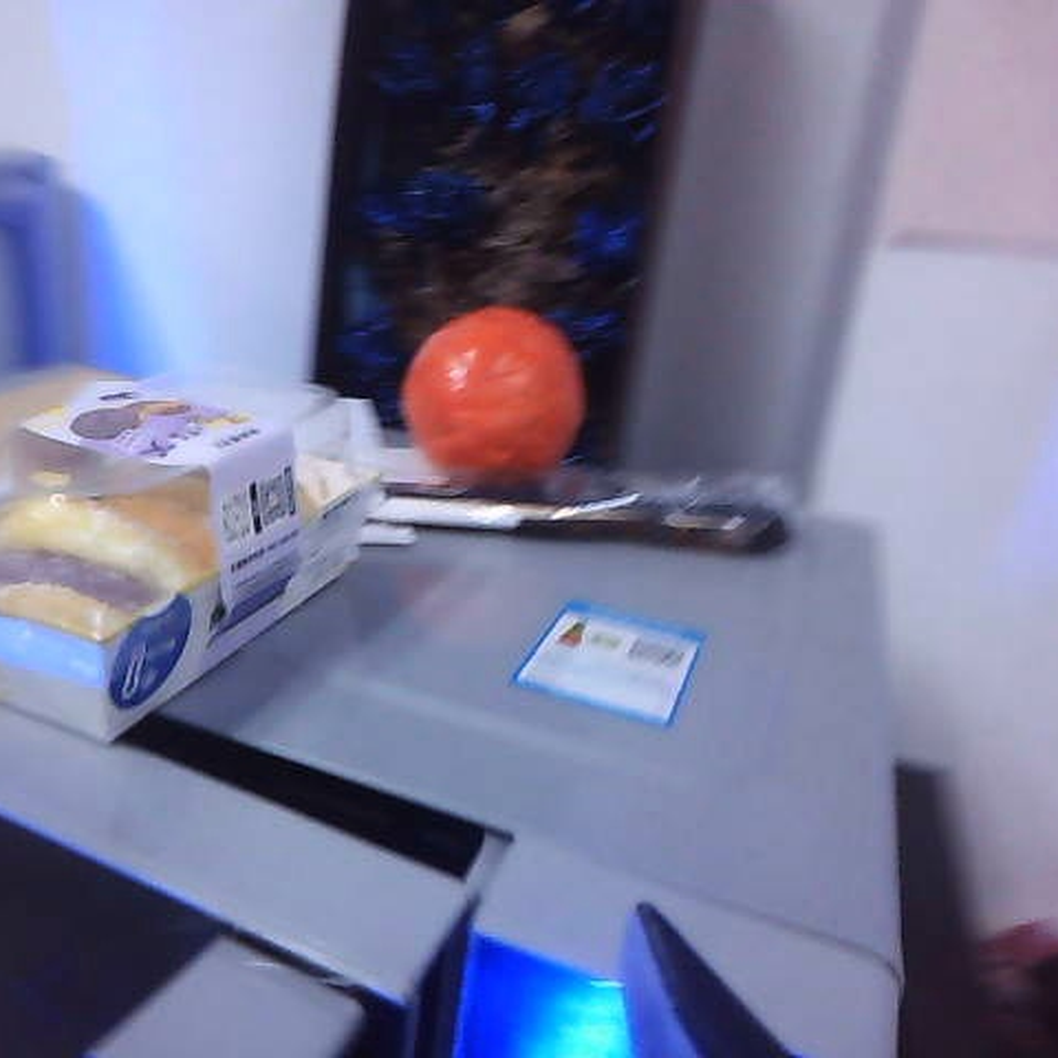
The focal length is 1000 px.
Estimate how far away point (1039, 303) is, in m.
0.51
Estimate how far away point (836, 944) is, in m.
0.20
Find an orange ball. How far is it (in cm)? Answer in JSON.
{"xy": [494, 386], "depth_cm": 40.1}
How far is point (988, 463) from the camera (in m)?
0.54
